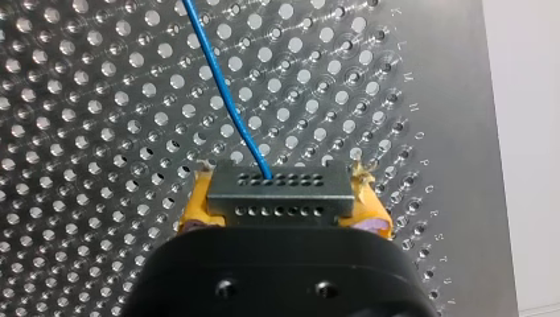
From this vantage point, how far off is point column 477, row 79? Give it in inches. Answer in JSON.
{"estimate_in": 10.0}
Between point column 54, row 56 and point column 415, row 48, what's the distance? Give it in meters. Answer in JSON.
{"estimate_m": 0.232}
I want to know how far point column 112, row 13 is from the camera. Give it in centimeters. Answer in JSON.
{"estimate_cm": 24.8}
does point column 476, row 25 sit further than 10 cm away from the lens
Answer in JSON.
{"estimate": true}
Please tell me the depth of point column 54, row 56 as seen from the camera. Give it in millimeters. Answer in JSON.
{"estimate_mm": 258}
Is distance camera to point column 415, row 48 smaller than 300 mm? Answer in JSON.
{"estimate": true}
